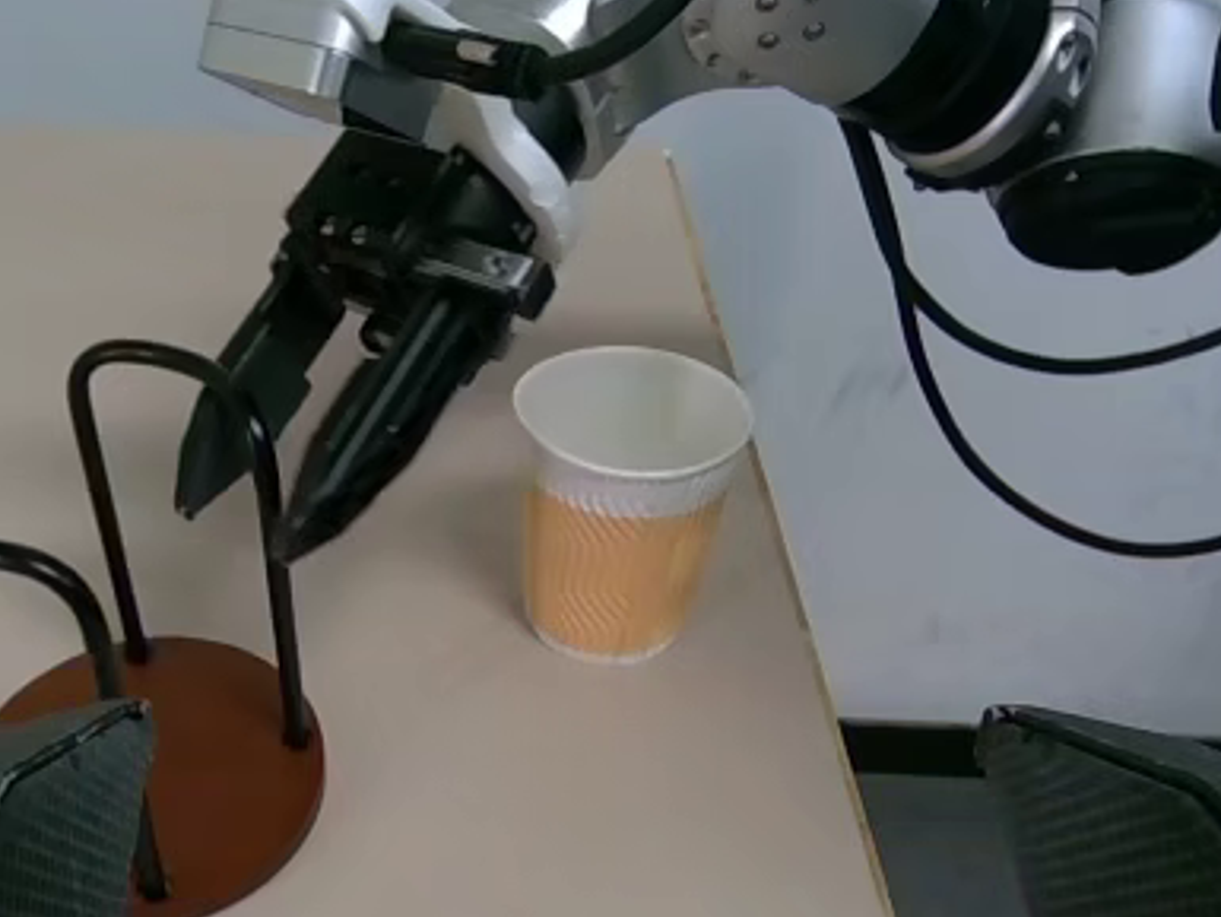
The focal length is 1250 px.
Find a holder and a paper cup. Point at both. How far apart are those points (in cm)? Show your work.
Holder: at (236, 778), depth ≈ 36.7 cm
Paper cup: at (639, 429), depth ≈ 42.1 cm
Difference across the image ≈ 17.0 cm
Depth difference = 42.1 − 36.7 = 5.4 cm
Total distance = √(difference across the image² + depth difference²) = √(17.0² + 5.4²) = 17.8 cm
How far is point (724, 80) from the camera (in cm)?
35.1
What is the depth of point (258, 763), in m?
0.372
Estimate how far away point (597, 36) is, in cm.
31.0
